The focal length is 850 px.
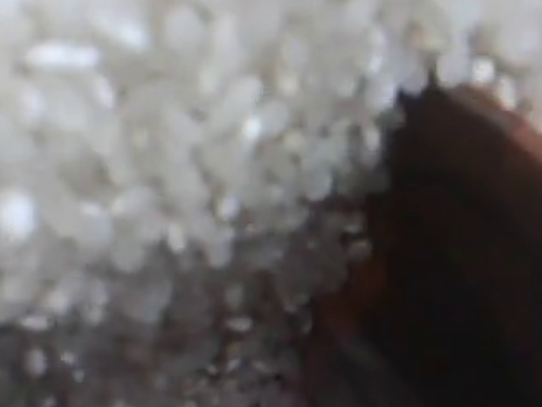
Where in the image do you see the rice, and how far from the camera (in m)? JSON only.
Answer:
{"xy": [45, 92], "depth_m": 0.066}

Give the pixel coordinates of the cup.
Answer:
(530, 406)

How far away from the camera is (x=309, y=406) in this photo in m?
0.10

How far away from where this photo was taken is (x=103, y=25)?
6.5cm

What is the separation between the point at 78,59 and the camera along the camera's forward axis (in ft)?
0.21

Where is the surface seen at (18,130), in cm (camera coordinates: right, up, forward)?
(-2.0, 0.6, 6.7)

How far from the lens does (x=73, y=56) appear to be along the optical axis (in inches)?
2.56

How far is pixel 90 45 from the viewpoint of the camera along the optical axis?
0.214 feet

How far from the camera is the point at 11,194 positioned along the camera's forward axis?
70mm

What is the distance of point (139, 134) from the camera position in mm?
71

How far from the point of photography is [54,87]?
0.07m

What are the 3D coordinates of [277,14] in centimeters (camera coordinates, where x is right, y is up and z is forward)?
(0.1, 1.5, 7.0)
